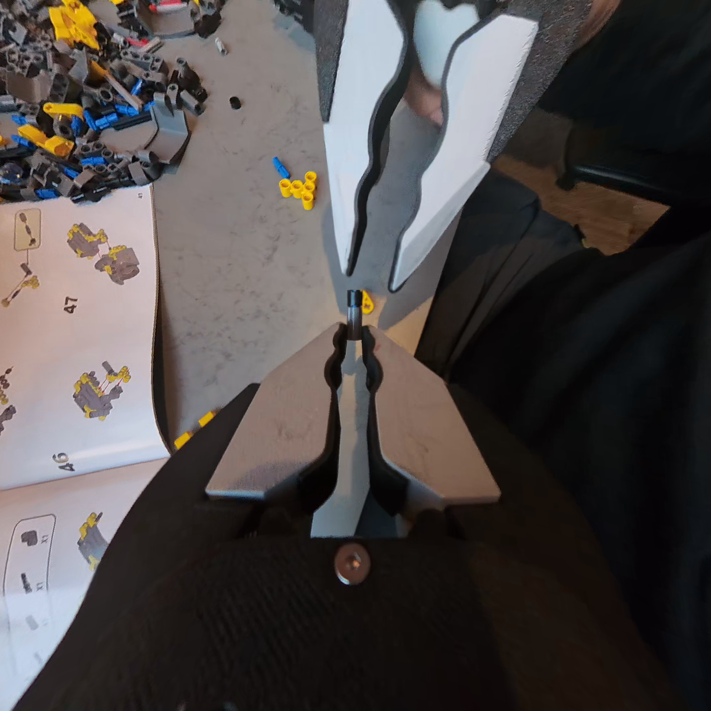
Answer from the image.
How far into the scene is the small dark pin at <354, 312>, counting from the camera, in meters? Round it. 0.14 m
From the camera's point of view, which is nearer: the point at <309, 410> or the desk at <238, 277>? The point at <309, 410>
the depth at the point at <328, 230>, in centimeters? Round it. 20 cm
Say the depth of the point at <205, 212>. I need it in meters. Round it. 0.20 m
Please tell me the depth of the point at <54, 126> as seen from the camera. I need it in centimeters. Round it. 20 cm
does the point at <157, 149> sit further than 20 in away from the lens No
